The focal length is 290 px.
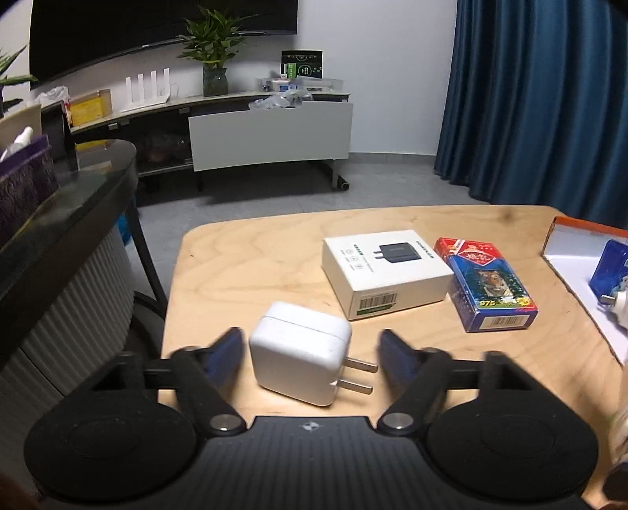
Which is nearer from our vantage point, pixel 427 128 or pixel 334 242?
pixel 334 242

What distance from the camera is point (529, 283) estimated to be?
8.23 inches

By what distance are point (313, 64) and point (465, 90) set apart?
79.3cm

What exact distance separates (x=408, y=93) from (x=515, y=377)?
1663mm

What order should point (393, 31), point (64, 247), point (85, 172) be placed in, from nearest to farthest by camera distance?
point (64, 247) → point (85, 172) → point (393, 31)

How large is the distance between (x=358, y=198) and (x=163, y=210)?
0.812m

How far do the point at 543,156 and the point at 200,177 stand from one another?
152.2 cm

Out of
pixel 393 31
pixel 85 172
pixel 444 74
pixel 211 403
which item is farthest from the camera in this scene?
pixel 444 74

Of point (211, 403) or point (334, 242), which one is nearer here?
point (211, 403)

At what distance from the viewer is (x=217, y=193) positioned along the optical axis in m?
1.185

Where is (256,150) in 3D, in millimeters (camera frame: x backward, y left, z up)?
(-960, 196, 425)

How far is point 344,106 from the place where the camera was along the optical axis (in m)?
0.937

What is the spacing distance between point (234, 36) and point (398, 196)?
1.039m

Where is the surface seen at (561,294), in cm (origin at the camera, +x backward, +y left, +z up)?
(-19.7, -23.3, -2.2)

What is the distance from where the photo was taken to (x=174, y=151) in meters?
0.993

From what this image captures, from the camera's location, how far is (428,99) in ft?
4.435

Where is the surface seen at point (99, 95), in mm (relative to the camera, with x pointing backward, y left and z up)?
(-800, 883, 724)

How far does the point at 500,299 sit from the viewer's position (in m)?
0.166

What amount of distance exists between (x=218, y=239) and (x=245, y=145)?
818mm

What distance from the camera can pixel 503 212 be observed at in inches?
12.48

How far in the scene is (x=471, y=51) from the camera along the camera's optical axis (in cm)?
98.8

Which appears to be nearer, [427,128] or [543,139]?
[543,139]

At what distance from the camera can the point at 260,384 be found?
135 millimetres
